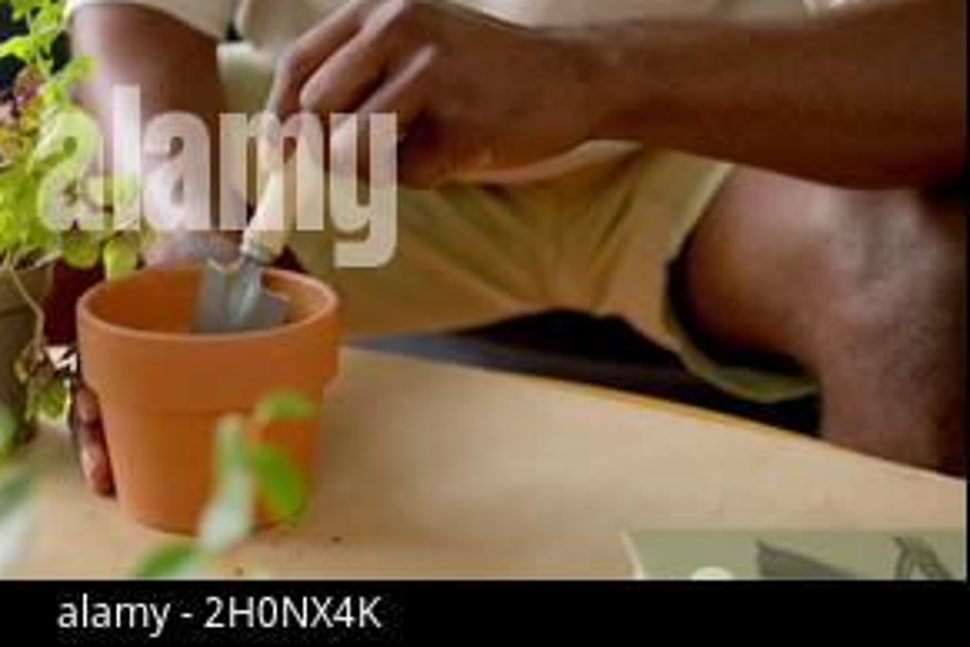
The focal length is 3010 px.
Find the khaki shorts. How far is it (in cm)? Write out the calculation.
Pixel: (528, 248)
Edge pixels: (228, 101), (808, 381)
Apparent size = sqrt((808 - 228)**2 + (381 - 101)**2) = 644 px
Physical size ~ 49.3 cm
Distance = focal length * physical size / apparent size = 3010 * 49.3 / 644 = 230.4 cm
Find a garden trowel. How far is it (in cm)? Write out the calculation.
Pixel: (258, 251)
Edge pixels: (218, 331), (305, 148)
Apparent size = sqrt((305 - 218)**2 + (331 - 148)**2) = 203 px
Physical size ~ 11.2 cm
Distance = focal length * physical size / apparent size = 3010 * 11.2 / 203 = 166.1 cm
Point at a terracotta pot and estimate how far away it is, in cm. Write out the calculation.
Pixel: (195, 381)
Edge pixels: (108, 435), (338, 301)
Apparent size = sqrt((338 - 108)**2 + (435 - 301)**2) = 266 px
Physical size ~ 14.0 cm
Distance = focal length * physical size / apparent size = 3010 * 14.0 / 266 = 158.4 cm
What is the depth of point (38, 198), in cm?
167.7
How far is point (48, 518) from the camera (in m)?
1.63
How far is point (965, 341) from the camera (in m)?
1.92
